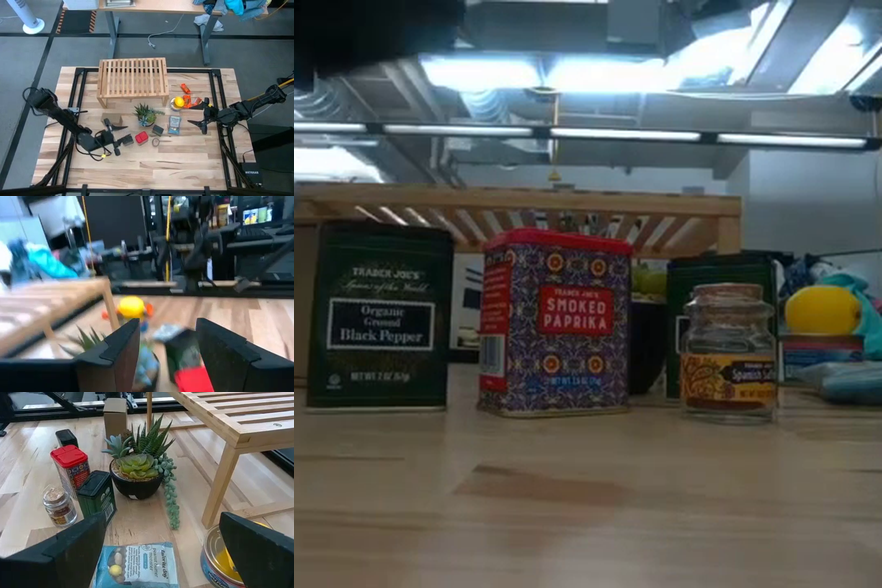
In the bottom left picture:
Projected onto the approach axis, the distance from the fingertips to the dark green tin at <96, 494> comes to 139mm.
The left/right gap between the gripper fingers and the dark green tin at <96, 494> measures 80mm to the left.
